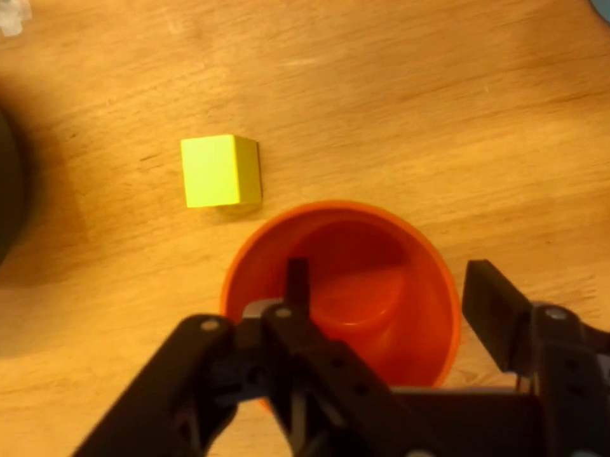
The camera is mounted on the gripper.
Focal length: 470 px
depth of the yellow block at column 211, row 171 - 23.1 cm.
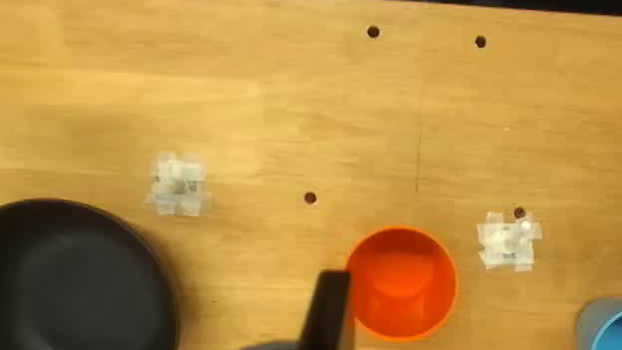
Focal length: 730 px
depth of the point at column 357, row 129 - 55.3 cm.
